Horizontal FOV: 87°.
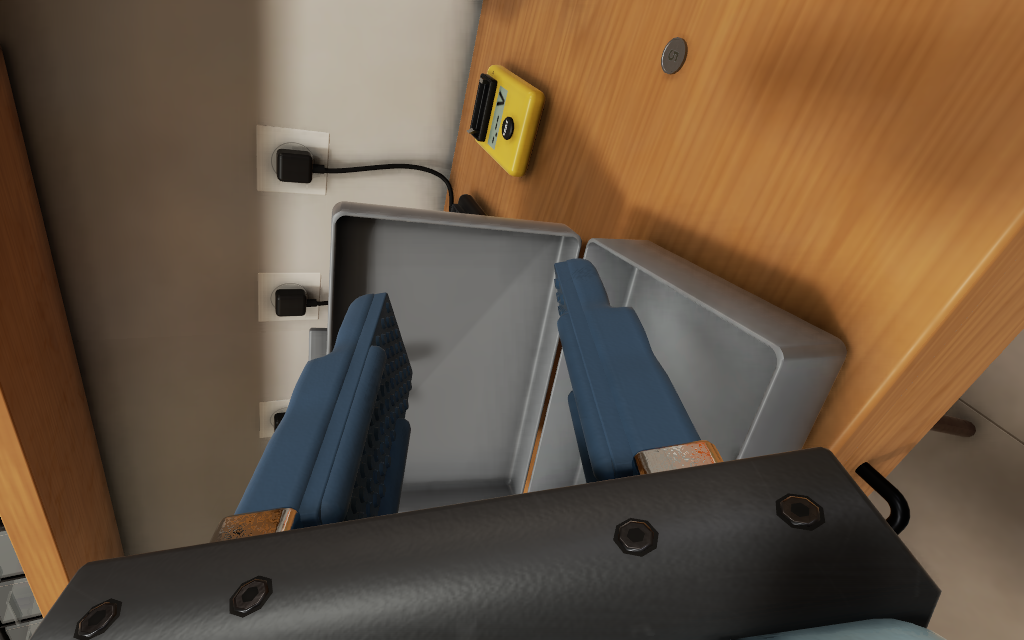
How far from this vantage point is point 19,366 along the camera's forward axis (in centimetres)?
51.0

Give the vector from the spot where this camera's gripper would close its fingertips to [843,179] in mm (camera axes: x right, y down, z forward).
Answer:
(176, -71, 120)

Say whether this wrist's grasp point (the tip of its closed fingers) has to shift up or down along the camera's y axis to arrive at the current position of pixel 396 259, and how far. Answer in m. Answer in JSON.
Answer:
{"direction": "up", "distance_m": 0.042}

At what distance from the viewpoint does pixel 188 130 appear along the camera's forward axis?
60.3cm

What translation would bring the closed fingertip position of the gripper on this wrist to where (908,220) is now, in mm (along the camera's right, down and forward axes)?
(191, -46, 94)

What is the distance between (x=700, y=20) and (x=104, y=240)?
671 millimetres

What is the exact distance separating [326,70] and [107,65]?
21.0cm

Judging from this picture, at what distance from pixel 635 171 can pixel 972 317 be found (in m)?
0.22

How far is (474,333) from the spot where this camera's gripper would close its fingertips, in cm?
26.6

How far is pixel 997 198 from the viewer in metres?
0.22

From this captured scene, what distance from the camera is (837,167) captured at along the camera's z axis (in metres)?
0.28

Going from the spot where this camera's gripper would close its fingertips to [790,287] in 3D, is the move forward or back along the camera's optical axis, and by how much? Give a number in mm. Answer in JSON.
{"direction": "forward", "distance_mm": 148}

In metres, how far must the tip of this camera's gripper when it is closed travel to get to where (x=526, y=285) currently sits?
0.26

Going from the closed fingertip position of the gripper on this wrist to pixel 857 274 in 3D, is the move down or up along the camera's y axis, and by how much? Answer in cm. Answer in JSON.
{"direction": "up", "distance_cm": 2.3}

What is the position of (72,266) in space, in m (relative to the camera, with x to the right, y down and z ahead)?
(-0.517, -0.063, 0.637)

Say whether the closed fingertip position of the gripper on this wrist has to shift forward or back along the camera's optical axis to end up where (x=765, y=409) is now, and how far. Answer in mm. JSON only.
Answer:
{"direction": "forward", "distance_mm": 107}

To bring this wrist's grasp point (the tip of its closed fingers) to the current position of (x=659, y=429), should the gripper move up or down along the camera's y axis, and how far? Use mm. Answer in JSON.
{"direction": "down", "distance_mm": 17}

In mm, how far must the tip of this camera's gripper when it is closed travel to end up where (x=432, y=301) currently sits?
249

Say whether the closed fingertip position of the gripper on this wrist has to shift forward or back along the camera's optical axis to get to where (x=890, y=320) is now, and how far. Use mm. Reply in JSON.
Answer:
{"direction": "forward", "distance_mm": 103}

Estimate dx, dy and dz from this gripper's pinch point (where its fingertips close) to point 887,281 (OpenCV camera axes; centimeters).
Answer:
(18.7, -1.8, 10.3)
